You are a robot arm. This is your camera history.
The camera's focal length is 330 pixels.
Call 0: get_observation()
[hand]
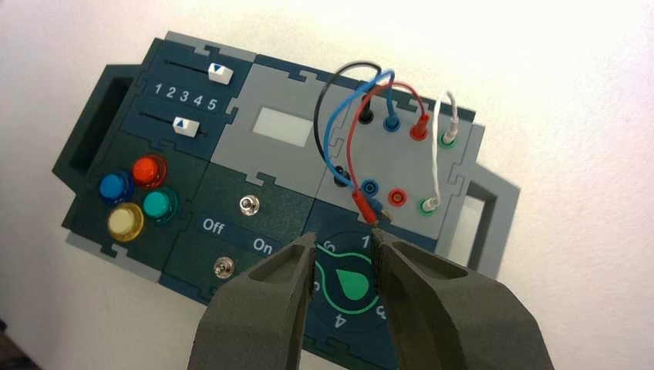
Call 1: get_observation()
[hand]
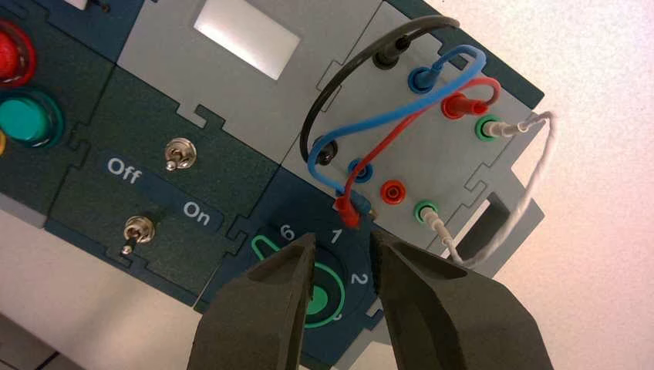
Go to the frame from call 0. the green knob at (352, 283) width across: 20 mm
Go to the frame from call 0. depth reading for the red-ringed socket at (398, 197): 254 mm
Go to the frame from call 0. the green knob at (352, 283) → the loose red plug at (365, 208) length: 53 mm
